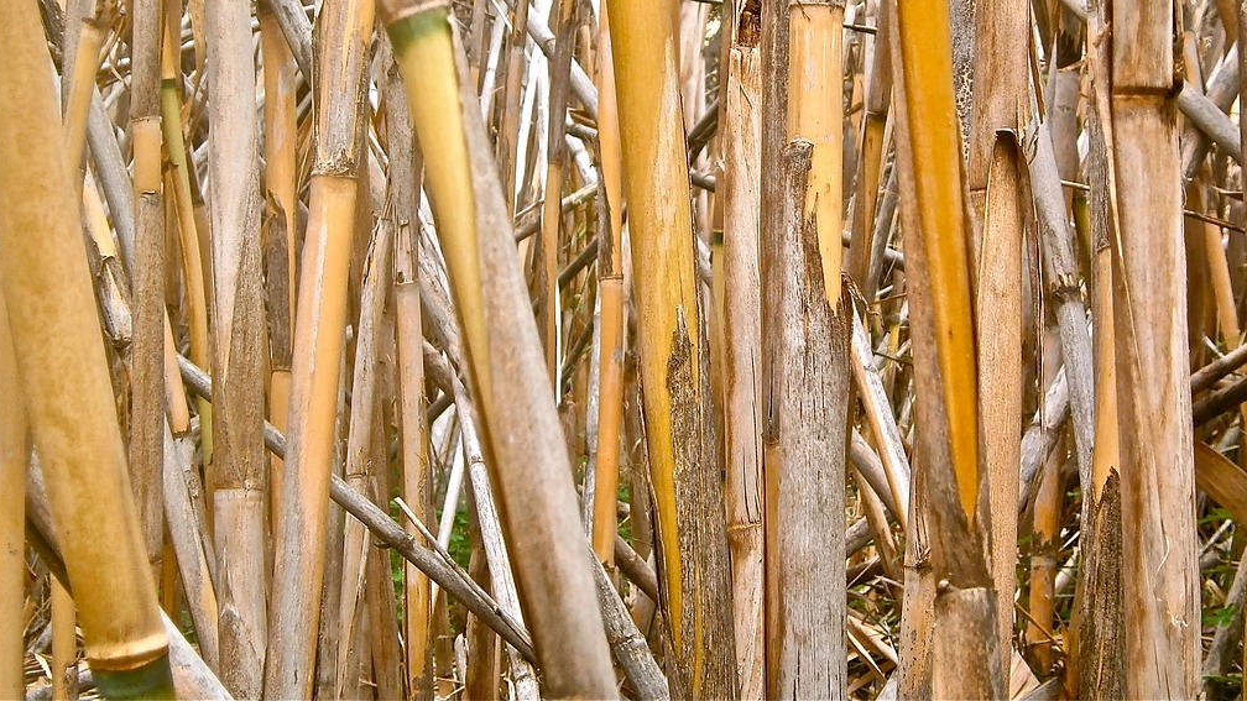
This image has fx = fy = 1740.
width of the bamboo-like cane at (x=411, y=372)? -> 13 millimetres
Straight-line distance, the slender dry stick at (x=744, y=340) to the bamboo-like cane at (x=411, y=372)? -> 278 millimetres
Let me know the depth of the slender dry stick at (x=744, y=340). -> 686 millimetres
